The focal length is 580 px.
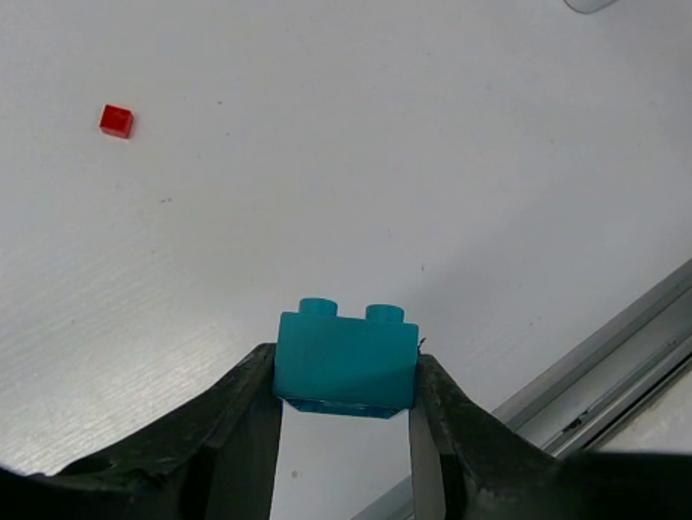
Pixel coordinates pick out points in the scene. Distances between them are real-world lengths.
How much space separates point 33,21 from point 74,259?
16.0 cm

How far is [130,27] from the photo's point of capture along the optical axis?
1.320 feet

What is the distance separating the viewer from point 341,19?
0.431 m

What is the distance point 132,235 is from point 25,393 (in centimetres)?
11.3

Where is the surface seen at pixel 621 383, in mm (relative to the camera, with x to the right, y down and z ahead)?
(209, 93, 423)

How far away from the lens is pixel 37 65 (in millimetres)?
387

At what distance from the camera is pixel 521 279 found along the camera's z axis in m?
0.415

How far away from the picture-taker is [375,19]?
17.14 inches

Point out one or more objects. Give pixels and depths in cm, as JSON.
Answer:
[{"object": "teal two-stud brick", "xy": [344, 359], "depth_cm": 13.0}]

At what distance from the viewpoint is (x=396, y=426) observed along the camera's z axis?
37.9cm

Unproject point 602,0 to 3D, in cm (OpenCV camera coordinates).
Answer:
(20.2, -20.3, 45.7)

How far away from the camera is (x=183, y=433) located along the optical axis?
88 mm

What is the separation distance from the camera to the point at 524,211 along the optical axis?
1.397ft

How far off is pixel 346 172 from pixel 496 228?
4.56 inches

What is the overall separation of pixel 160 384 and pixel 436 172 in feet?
0.775

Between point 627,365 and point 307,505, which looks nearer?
point 307,505

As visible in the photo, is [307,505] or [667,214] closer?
[307,505]

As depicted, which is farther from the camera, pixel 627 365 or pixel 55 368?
pixel 627 365
